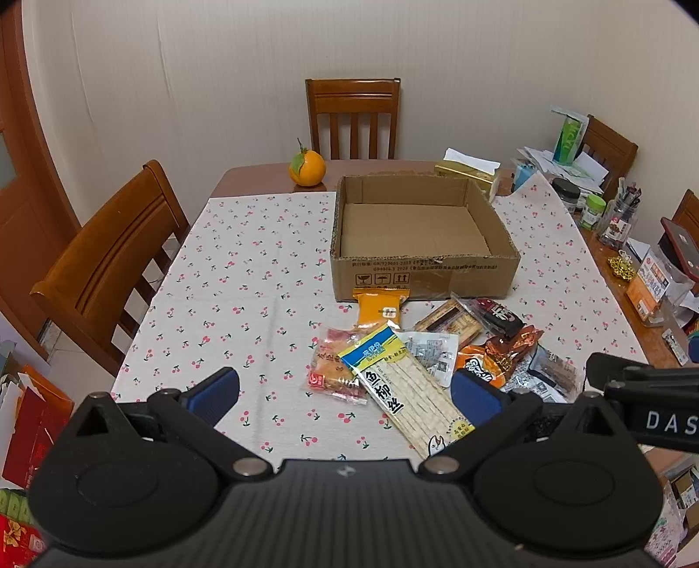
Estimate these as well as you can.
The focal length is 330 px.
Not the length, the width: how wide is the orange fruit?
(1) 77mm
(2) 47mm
1

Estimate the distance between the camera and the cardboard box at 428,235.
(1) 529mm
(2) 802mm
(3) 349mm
1

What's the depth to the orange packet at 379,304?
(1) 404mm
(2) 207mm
1

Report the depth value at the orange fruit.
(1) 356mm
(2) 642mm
2

